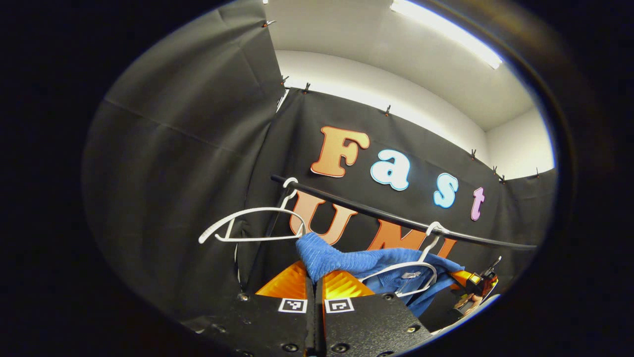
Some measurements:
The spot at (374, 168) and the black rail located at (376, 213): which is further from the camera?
spot at (374, 168)

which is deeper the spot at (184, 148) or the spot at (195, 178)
spot at (195, 178)

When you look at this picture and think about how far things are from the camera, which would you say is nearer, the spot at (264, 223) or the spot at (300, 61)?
spot at (264, 223)

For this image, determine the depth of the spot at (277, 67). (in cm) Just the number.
76.9

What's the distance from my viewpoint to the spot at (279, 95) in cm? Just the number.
102.9

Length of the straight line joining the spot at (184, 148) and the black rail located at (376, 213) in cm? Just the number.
62.6

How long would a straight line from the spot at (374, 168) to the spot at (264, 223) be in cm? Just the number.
72.4

